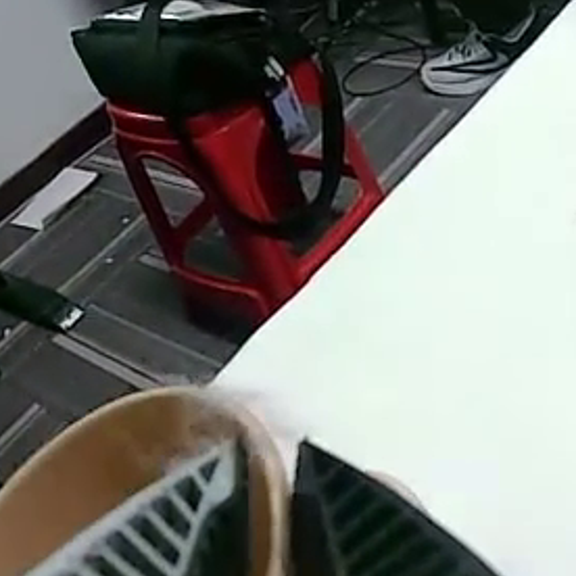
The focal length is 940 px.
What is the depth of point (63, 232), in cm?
208.7
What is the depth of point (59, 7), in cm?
216.2
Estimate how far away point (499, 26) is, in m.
2.01
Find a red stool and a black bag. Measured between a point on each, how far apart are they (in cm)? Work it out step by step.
Red stool: at (253, 165), depth: about 143.3 cm
Black bag: at (184, 57), depth: about 131.6 cm
Gap across the image: about 16.3 cm
Depth gap = 143.3 - 131.6 = 11.7 cm
Distance = sqrt(gap across the image^2 + depth gap^2) = sqrt(16.3^2 + 11.7^2) = 20.1 cm
